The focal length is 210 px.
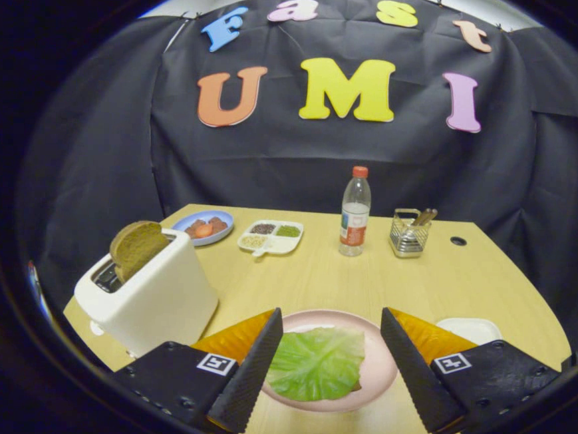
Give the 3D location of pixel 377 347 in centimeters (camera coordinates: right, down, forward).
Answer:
(11.2, 21.5, 23.1)

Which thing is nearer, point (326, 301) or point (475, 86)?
point (326, 301)

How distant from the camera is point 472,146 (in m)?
0.58

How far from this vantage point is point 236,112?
76.7 centimetres

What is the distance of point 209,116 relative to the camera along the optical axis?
0.79 metres

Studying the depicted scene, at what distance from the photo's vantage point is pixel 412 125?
25.08 inches

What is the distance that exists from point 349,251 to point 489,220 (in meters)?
0.77

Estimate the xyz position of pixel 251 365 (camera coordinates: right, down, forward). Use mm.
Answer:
(-24, 79, 76)

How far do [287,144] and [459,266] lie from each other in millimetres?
743

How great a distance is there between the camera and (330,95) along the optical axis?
675 millimetres

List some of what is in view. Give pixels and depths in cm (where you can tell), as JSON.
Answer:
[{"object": "white toaster", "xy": [155, 300]}, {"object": "wooden table", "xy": [333, 281], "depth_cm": 41.4}, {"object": "brown bread slice", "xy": [136, 246]}, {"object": "pink plate", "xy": [382, 366], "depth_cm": 19.7}, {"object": "white divided dish", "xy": [271, 237], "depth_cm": 58.1}, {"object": "white tray", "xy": [472, 327], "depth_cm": 21.2}]

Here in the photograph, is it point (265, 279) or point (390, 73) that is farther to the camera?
point (390, 73)

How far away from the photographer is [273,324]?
121 millimetres

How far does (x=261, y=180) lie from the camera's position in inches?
33.70

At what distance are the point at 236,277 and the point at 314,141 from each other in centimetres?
60.6

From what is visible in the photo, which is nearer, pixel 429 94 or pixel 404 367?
pixel 404 367

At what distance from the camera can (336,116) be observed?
2.308 ft

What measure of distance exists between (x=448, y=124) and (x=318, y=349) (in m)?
0.91
